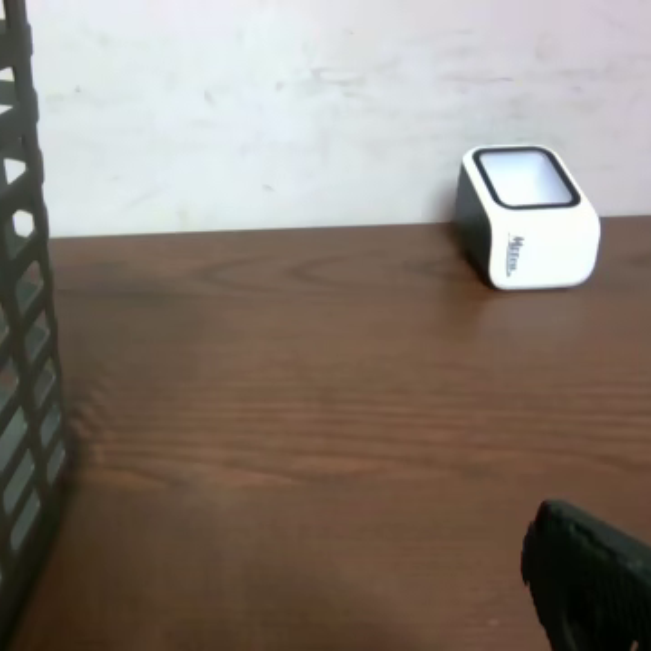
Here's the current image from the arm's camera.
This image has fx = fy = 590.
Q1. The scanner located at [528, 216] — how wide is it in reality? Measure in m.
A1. Approximately 0.127 m.

